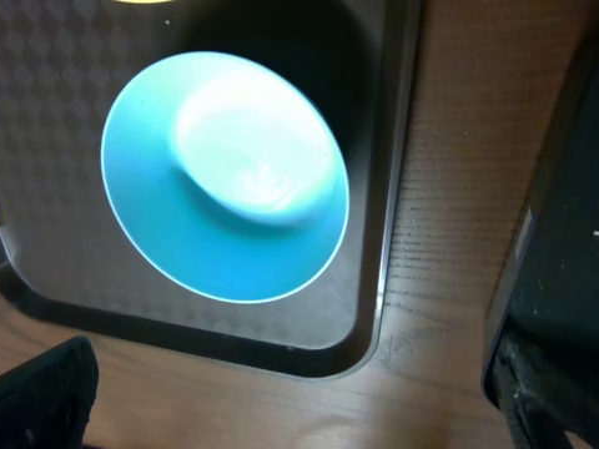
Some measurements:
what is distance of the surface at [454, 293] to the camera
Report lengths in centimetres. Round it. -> 23cm.
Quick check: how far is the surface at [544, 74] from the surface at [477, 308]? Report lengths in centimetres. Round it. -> 13cm.
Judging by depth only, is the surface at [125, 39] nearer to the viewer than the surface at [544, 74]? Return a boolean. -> False
